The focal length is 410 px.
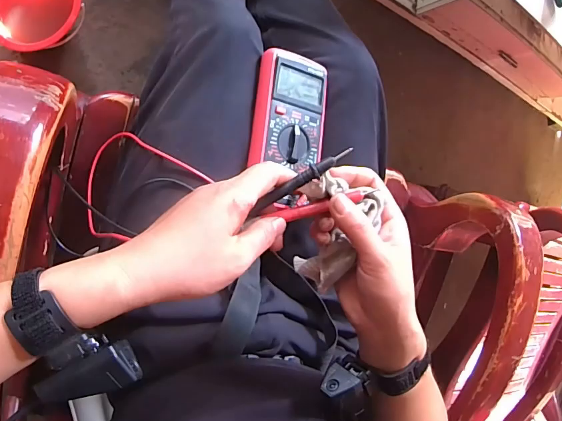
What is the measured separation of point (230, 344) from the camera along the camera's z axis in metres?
0.41

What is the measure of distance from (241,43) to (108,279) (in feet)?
1.05

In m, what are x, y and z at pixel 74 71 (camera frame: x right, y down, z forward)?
(-0.410, -0.274, 0.714)

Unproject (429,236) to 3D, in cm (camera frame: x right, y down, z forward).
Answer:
(23.9, 4.8, 63.1)

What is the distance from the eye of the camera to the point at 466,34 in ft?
2.99

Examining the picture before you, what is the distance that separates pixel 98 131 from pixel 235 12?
0.23 metres

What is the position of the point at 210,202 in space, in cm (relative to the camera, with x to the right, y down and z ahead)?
(-4.4, -0.5, 25.8)

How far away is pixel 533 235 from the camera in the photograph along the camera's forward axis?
49.2 centimetres

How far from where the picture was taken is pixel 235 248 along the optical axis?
0.26 m

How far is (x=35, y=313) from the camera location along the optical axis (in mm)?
201

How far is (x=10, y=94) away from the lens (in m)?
0.26

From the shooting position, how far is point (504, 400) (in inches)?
43.13

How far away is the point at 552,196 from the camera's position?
1415 mm

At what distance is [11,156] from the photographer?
0.788ft
